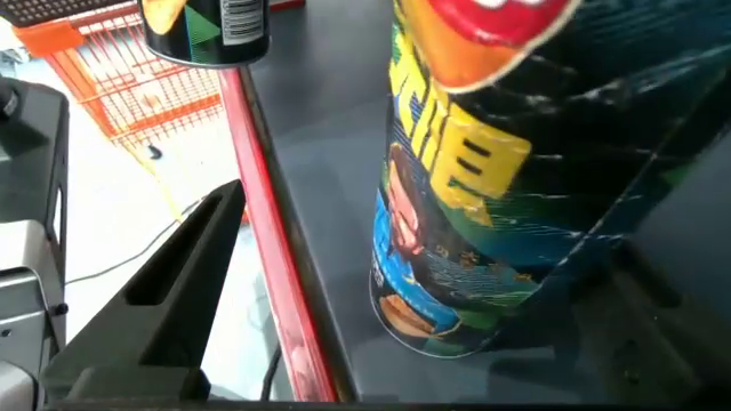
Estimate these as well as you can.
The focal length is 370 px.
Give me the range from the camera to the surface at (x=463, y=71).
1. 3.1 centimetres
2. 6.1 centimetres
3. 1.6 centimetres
2.
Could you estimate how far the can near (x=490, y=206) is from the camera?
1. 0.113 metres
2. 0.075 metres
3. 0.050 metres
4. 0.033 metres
2.
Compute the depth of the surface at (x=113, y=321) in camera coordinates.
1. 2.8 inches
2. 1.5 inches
1.
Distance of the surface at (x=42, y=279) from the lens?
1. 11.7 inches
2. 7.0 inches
1.
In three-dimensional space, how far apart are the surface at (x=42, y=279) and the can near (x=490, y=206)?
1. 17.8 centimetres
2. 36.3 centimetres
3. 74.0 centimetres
2.
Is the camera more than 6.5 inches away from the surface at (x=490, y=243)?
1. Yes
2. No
2.
